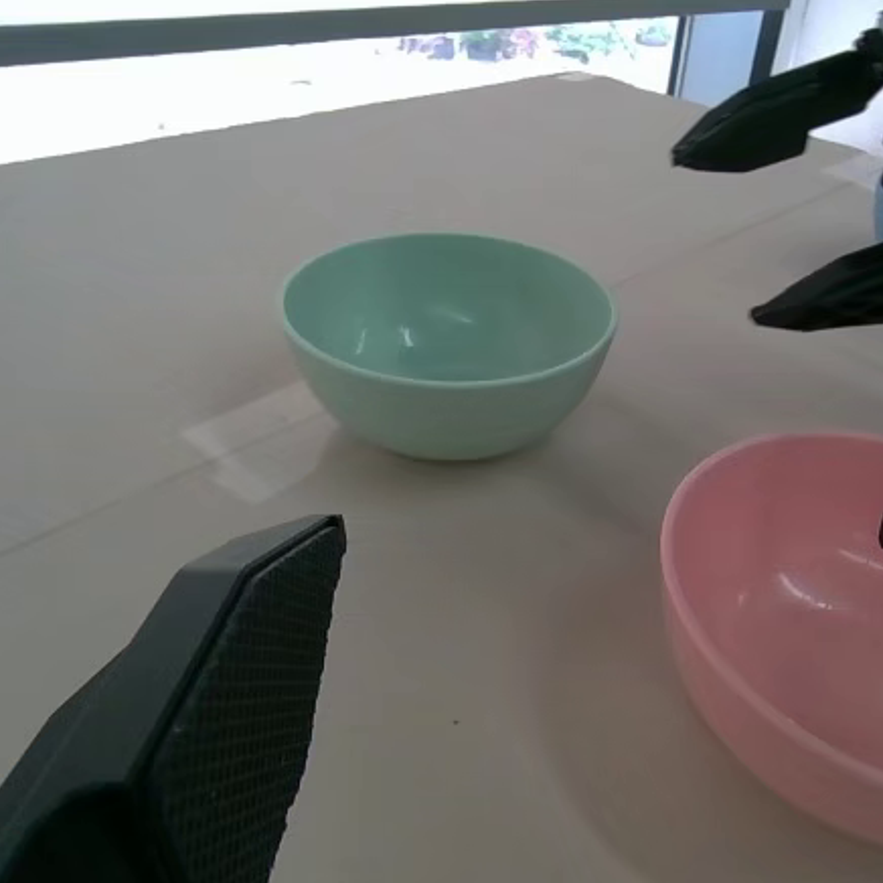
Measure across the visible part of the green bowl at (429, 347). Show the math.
Physical span ~ 11.6 cm
Edge pixels: (292, 347), (608, 347)
Span in pixels = 608 - 292 = 316 px
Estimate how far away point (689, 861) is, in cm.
20.4
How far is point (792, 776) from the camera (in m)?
0.17
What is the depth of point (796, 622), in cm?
26.3
